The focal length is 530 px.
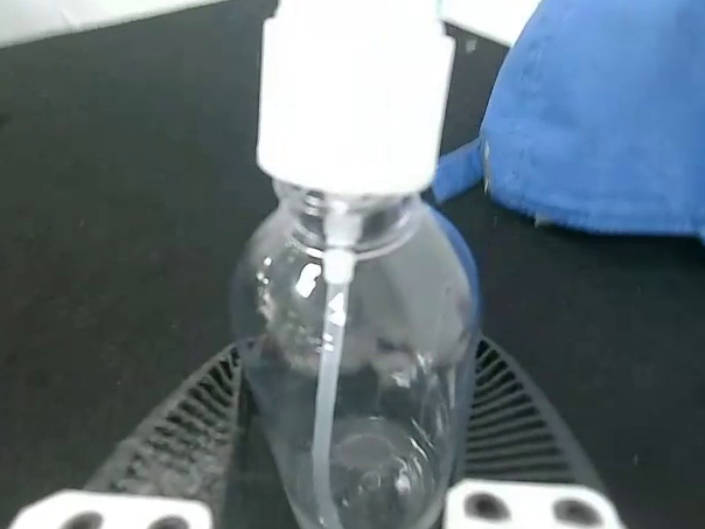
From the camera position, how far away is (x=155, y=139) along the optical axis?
24.3 cm

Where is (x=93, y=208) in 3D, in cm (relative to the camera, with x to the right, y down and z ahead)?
(-10.5, -2.3, 21.3)

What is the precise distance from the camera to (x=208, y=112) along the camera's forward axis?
10.19 inches

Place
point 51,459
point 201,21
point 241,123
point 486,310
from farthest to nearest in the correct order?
1. point 201,21
2. point 241,123
3. point 486,310
4. point 51,459

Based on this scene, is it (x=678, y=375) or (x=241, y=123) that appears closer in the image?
(x=678, y=375)

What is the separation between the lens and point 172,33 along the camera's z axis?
307mm

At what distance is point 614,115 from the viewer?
0.203 metres

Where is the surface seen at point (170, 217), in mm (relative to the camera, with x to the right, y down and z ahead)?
(-73, -19, 212)

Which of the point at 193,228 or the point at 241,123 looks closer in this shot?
the point at 193,228

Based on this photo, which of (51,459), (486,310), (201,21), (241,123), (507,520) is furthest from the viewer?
(201,21)

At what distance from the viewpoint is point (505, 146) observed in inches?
9.41

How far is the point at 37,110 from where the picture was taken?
0.829 ft

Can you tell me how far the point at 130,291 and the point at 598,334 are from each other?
16.6 centimetres

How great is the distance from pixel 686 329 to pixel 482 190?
95 millimetres

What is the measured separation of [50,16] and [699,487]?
4.383 feet

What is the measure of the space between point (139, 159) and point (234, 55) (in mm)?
98

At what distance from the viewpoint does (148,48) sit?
11.62 inches

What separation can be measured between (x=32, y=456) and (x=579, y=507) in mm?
144

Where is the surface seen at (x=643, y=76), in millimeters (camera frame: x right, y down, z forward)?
(106, -68, 192)

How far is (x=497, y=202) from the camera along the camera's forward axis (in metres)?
0.236

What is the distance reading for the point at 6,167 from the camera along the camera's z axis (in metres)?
0.226

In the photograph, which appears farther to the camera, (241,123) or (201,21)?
(201,21)

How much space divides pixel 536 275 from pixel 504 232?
23 mm
